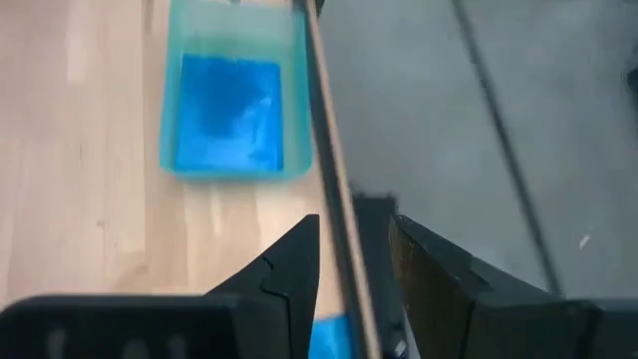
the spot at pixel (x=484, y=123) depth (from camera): 170 centimeters.
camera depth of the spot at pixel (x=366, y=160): 148 centimeters.
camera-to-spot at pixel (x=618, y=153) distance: 190 centimeters.
